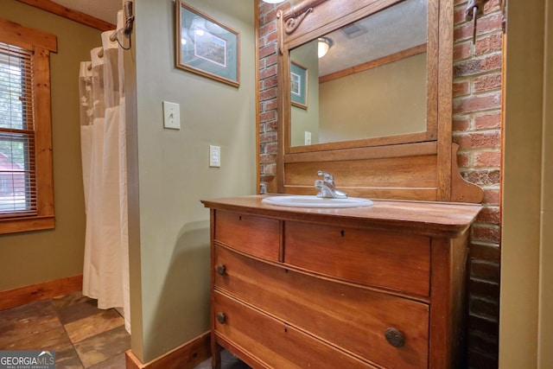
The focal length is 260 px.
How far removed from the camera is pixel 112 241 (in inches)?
69.9

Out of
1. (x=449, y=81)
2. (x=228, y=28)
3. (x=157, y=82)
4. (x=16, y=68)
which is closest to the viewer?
(x=449, y=81)

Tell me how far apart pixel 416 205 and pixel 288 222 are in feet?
1.63

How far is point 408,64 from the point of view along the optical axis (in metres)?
1.12

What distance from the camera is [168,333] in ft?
4.13

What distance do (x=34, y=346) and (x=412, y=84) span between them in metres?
2.41

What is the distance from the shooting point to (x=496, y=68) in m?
0.91

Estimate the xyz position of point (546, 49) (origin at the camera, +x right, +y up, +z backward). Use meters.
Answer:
(0.41, 0.21, -0.39)

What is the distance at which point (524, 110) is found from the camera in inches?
16.2

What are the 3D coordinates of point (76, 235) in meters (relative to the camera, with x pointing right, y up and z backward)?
(-1.73, -0.44, -2.21)

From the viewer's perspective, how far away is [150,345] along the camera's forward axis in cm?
120

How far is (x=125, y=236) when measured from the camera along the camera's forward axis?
147cm

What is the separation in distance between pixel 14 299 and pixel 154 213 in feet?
5.55

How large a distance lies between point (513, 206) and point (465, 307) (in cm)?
66

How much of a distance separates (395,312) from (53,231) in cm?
258

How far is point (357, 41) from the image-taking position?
128 cm

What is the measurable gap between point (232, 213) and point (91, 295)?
157 cm

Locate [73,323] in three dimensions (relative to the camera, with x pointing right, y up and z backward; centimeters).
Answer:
(-135, -93, -170)

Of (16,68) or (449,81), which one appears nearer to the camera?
(449,81)

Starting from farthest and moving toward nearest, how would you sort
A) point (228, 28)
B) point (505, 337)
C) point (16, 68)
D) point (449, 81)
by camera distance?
point (16, 68), point (228, 28), point (449, 81), point (505, 337)

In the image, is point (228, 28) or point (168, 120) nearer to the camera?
point (168, 120)

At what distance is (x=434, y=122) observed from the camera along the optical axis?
103 cm

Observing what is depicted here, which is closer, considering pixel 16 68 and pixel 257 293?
pixel 257 293
